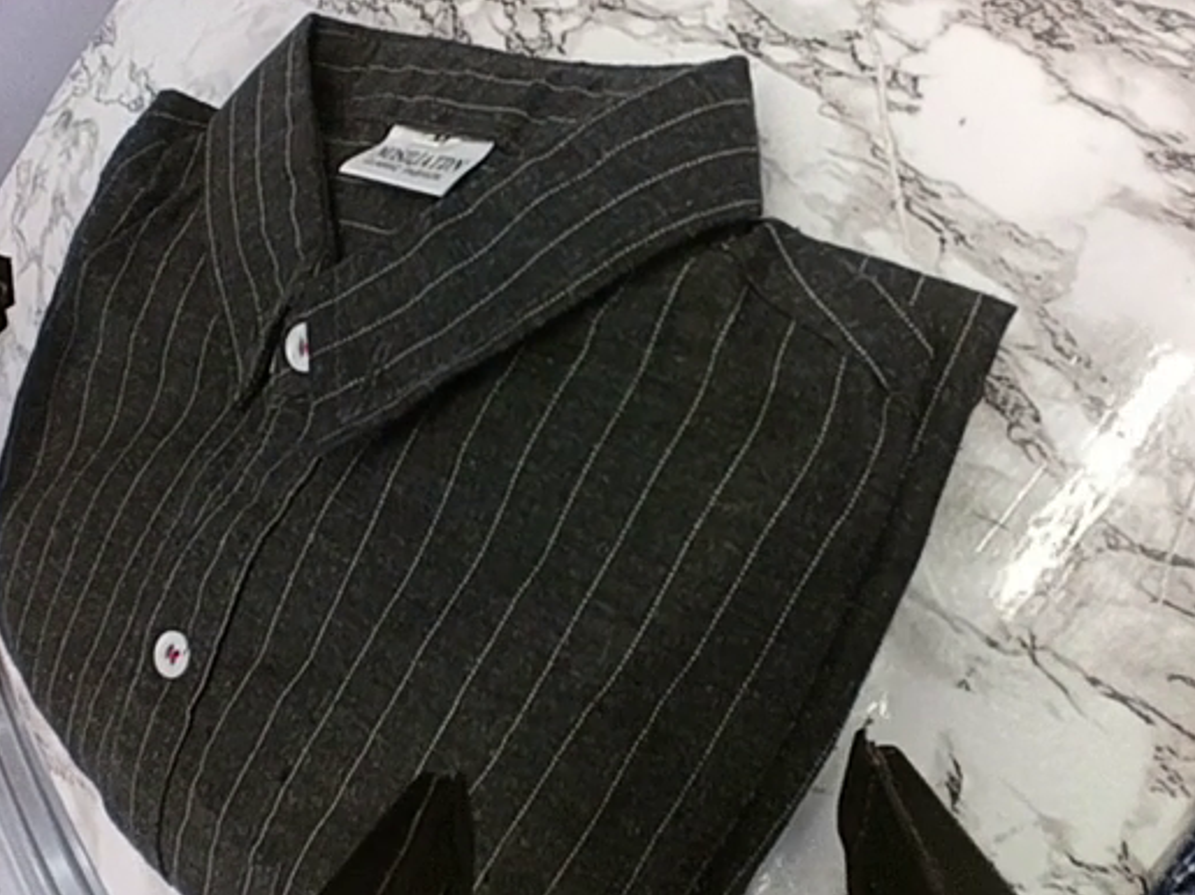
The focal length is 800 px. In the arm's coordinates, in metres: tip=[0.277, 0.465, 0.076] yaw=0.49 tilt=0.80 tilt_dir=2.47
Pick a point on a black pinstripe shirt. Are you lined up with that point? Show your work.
Black pinstripe shirt: at (562, 529)
Where the gripper would land, going straight down: (708, 767)
Gap right in the picture ≈ -0.028 m
Gap up in the picture ≈ 0.042 m
Picture right, in the arm's axes = (cos(yaw), sin(yaw)) = (cos(0.49), sin(0.49)) = (0.882, 0.471)
Picture up, in the arm's axes = (-sin(yaw), cos(yaw)) = (-0.471, 0.882)
Move = gap right × picture right + gap up × picture up = -0.028 × (0.882, 0.471) + 0.042 × (-0.471, 0.882) = (-0.044, 0.024) m
New position = tip + move = (0.277, 0.465) + (-0.044, 0.024) = (0.233, 0.489) m
Distance to move = √((-0.044)² + 0.024²) = 0.050 m
Lined up (within 0.02 m)? 0.050 ≥ 0.02, so no
